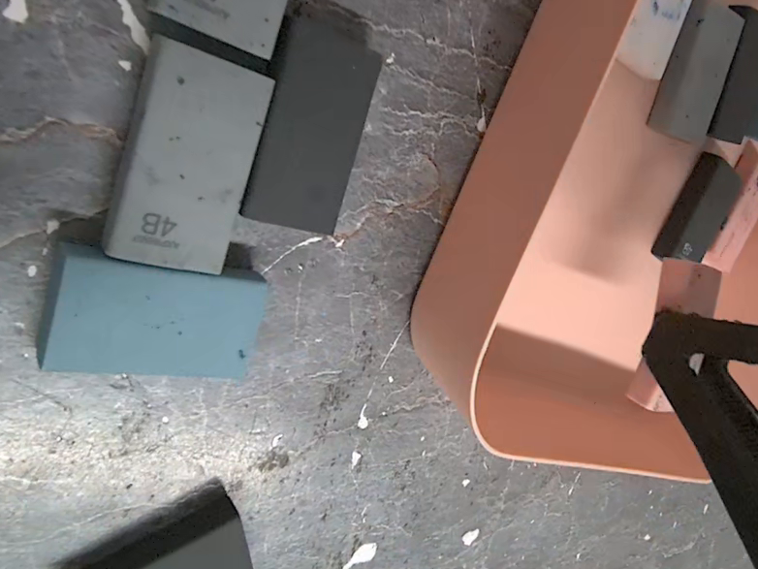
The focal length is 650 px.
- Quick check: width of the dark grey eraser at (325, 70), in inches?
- 0.9 inches
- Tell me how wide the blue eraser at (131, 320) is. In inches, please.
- 0.9 inches
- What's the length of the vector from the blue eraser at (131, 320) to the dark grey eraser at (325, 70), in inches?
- 2.7 inches
